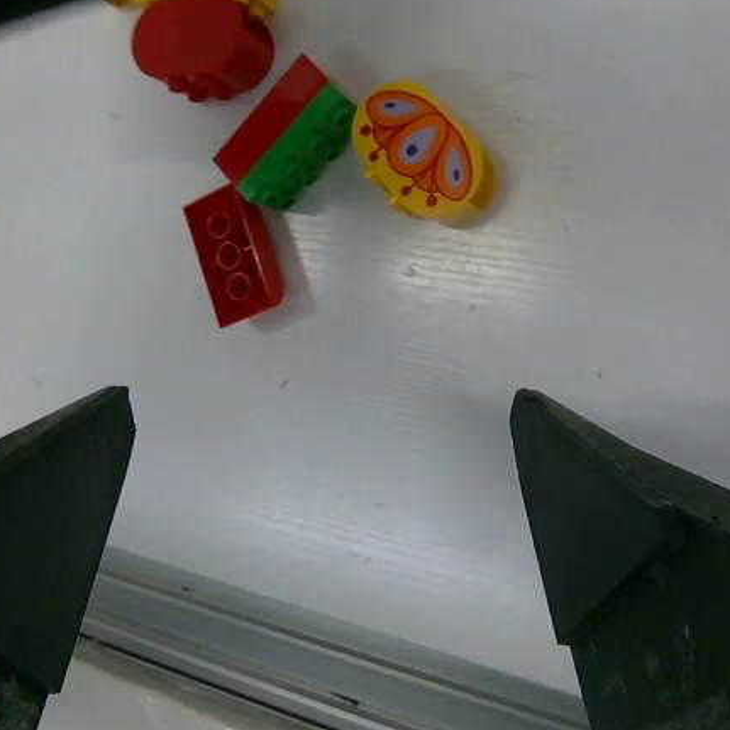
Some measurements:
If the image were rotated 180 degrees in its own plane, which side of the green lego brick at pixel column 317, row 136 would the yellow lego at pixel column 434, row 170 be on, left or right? Left
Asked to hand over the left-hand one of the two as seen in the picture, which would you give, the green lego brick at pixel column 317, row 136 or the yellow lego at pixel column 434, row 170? The green lego brick
